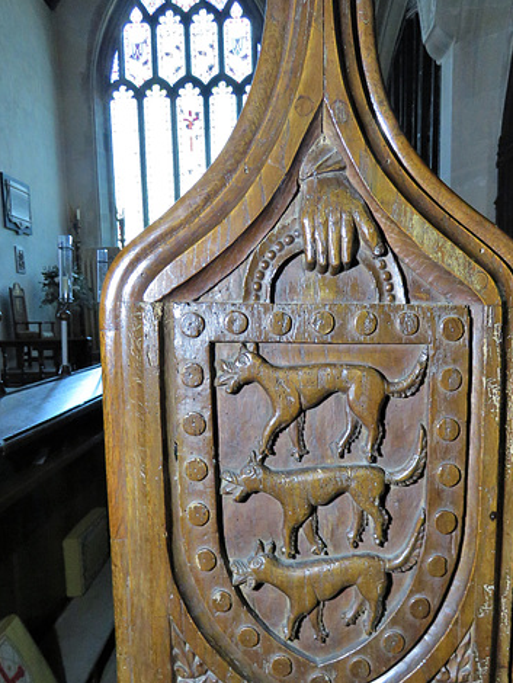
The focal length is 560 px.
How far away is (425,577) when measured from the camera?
0.57m

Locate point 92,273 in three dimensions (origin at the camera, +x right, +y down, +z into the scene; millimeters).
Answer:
(-2248, -912, 7700)

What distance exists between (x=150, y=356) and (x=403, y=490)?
0.98 ft

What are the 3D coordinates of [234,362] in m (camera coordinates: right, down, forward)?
(-0.02, 0.02, 0.57)

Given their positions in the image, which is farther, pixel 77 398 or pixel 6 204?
pixel 6 204

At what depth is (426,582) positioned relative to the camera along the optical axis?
0.57 m

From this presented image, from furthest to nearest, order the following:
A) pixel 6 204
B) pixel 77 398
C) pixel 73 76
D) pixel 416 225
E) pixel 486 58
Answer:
pixel 73 76 > pixel 6 204 > pixel 486 58 > pixel 77 398 > pixel 416 225

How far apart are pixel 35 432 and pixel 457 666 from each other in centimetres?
103

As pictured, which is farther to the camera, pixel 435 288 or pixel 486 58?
pixel 486 58

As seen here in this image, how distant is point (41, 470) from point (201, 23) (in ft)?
26.6

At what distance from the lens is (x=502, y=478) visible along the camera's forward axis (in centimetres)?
56

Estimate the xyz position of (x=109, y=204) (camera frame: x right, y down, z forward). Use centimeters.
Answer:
(-210, -195, 813)

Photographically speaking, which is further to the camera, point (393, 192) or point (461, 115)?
point (461, 115)

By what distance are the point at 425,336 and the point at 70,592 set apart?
5.75ft

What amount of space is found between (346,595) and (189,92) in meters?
8.50

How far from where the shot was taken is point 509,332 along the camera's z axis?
1.82 ft

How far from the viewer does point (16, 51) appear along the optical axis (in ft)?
22.2

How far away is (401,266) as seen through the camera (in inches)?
22.2

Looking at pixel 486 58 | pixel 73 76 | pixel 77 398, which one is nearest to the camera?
pixel 77 398

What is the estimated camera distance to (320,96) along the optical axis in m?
0.56

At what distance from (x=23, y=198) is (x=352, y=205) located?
7009mm

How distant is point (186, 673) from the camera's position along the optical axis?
1.91ft

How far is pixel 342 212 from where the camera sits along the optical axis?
1.83ft
